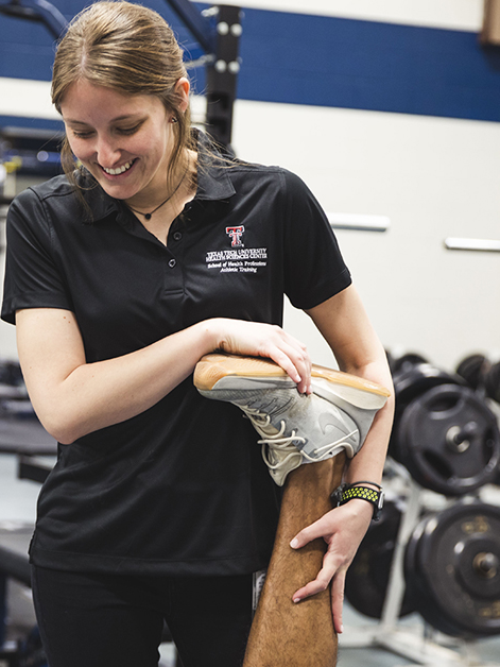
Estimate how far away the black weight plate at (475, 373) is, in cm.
778.9
